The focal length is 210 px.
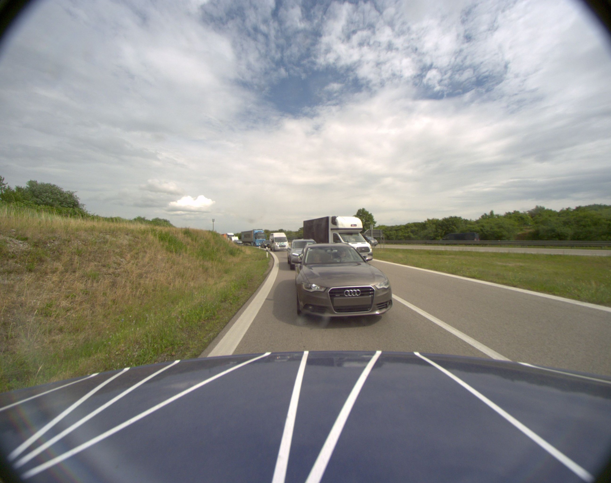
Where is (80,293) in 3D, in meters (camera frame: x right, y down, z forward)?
(-6.06, 1.33, 5.74)

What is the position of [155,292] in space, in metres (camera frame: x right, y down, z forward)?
(-5.33, 1.72, 7.56)

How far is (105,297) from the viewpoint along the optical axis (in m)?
6.05

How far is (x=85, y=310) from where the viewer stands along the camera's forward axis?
5.38 m

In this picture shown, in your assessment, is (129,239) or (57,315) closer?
(57,315)

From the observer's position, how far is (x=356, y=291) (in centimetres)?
371

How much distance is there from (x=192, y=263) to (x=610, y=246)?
3222 centimetres

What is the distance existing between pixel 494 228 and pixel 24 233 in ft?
201

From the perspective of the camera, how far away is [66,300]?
5.34m

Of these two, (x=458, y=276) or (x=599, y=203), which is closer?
(x=458, y=276)

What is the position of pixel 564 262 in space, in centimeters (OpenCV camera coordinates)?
(1825, 132, 1517)

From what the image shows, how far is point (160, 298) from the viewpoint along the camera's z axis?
7.25 metres

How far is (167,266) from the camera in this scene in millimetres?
10142

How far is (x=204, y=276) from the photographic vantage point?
1094 cm

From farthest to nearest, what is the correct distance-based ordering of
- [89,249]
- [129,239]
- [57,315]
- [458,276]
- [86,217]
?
[86,217] → [129,239] → [458,276] → [89,249] → [57,315]

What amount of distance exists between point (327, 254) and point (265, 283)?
157 inches

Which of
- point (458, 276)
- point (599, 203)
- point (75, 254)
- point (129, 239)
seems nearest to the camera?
point (75, 254)

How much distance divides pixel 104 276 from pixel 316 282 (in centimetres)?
725

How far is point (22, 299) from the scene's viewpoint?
464cm

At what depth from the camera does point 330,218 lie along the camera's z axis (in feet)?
49.5

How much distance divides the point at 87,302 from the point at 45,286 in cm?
94

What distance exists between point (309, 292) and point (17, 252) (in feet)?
26.8

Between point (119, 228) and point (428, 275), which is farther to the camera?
point (119, 228)
